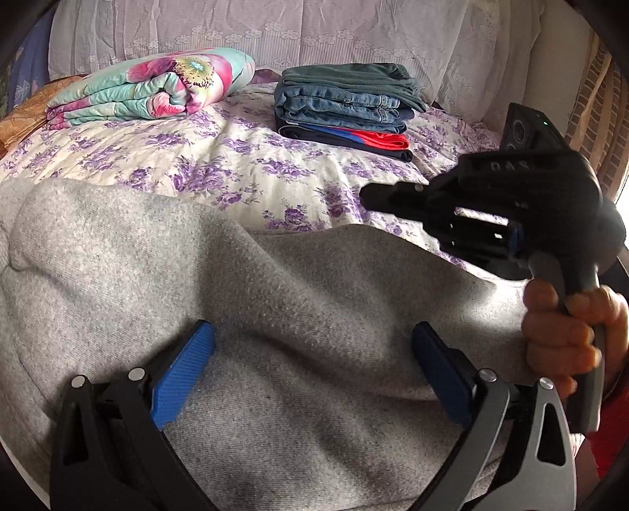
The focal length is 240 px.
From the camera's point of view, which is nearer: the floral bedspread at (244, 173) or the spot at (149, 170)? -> The spot at (149, 170), I think.
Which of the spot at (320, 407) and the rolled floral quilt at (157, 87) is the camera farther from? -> The rolled floral quilt at (157, 87) is further.
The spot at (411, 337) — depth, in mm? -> The depth is 107 mm.
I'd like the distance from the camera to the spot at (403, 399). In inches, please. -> Looks like 3.7 in.
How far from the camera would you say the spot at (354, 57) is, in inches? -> I'd estimate 21.1 in.
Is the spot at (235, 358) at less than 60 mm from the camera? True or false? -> False.
